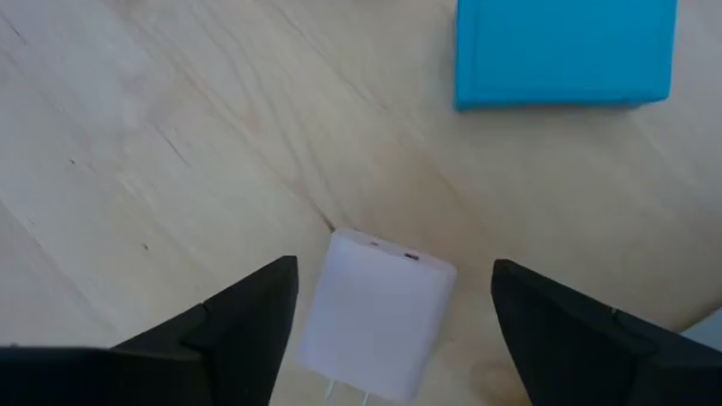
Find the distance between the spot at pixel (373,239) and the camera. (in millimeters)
It's 134 mm away.

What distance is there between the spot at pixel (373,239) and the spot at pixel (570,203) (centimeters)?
Around 6.9 cm.

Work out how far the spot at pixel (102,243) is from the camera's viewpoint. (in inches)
Looks like 6.2 in.

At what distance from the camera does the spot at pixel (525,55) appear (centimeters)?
Its depth is about 11.8 cm.

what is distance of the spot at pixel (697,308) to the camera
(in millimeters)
Depth: 129 mm.

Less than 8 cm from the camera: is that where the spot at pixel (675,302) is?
No.

